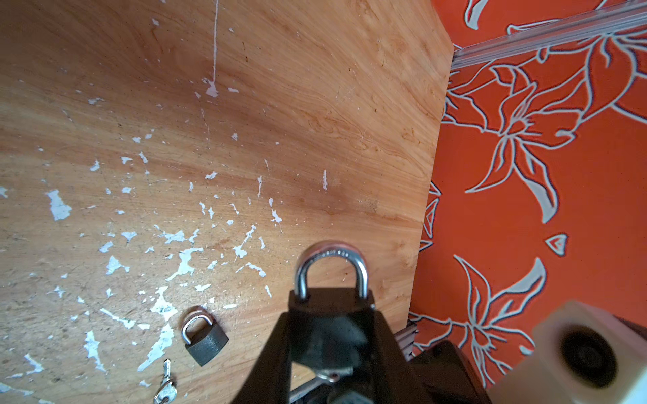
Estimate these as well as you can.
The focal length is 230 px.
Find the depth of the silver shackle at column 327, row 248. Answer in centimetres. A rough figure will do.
Somewhere near 8 centimetres.
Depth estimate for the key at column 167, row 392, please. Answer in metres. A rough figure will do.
Estimated at 0.22 metres.
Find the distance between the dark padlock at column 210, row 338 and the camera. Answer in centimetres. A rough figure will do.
About 23 centimetres.
